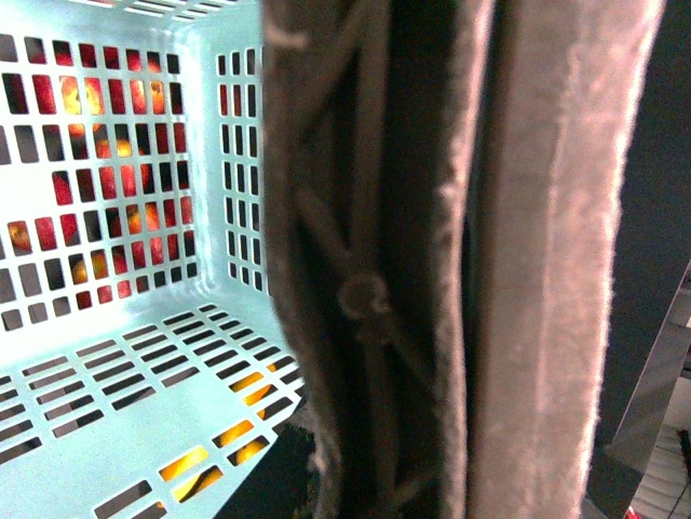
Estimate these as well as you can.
Looking at this photo, what's the depth of the basket at x=206, y=162? (in centimeters) Use a full sentence. Seen from the camera, the basket at x=206, y=162 lies at a depth of 33.1 centimetres.
Given the surface at x=214, y=409 and the surface at x=233, y=350, return the one farther from the camera. Use a full sentence. Given the surface at x=214, y=409 and the surface at x=233, y=350, the farther one from the lens is the surface at x=233, y=350.
Which one's further back, the surface at x=140, y=330 or the surface at x=49, y=203? Use a full sentence. Checking the surface at x=140, y=330 against the surface at x=49, y=203, the farther from the camera turns out to be the surface at x=140, y=330.
How far off is the surface at x=121, y=383 from whoever took this picture? (in centimeters) Use a full sentence. Relative to the camera, the surface at x=121, y=383 sits at a depth of 26.5 centimetres.
Could you tell me how far apart the surface at x=121, y=383 and the basket at x=206, y=162 really are? (in centimeters) Use a full sentence. Taking depth into account, the surface at x=121, y=383 and the basket at x=206, y=162 are 16.9 centimetres apart.
Where along the depth axis is the surface at x=100, y=226, counting from the camera? (in centimeters) Use a full sentence. From the lens, the surface at x=100, y=226 is about 29.5 centimetres away.
